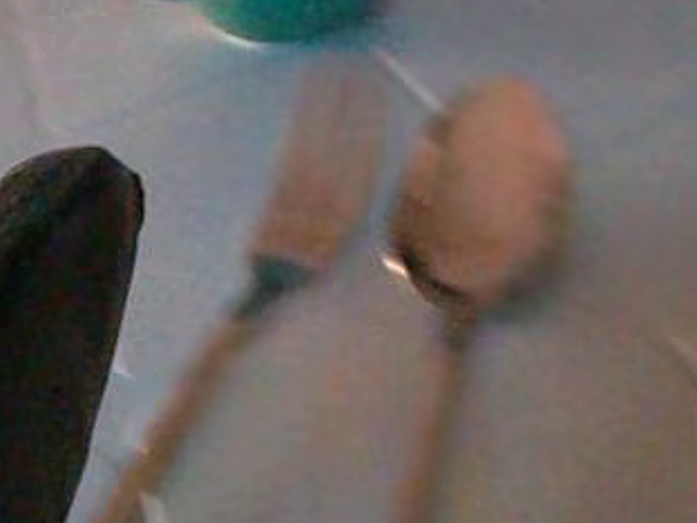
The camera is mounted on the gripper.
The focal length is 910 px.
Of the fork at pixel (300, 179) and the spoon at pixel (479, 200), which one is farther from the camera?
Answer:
That would be the fork.
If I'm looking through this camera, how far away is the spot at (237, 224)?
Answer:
The depth is 22.5 cm.
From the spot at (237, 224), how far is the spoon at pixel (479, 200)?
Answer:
About 6.2 cm, straight-line.
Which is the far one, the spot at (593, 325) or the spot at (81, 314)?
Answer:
Farther: the spot at (593, 325)
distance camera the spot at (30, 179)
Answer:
Roughly 8.6 cm.
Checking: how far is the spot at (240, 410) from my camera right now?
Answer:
The camera is 17.9 cm from the spot at (240, 410).
